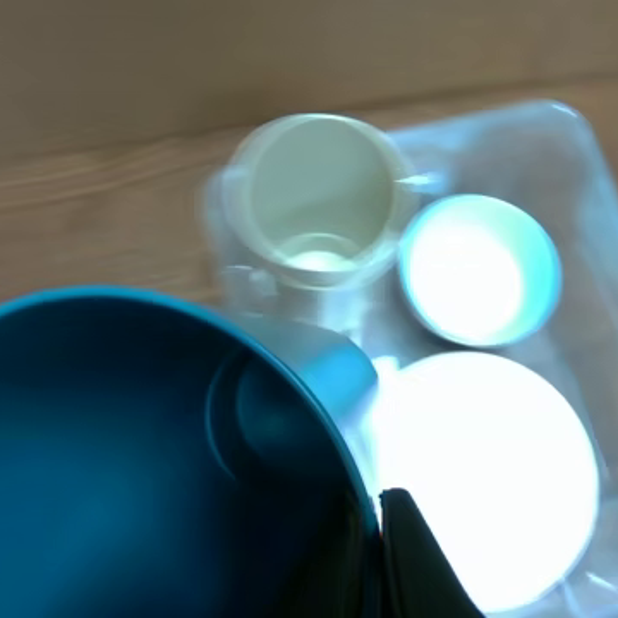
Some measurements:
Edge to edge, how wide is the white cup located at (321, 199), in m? 0.095 m
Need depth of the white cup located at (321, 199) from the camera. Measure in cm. 40.0 cm
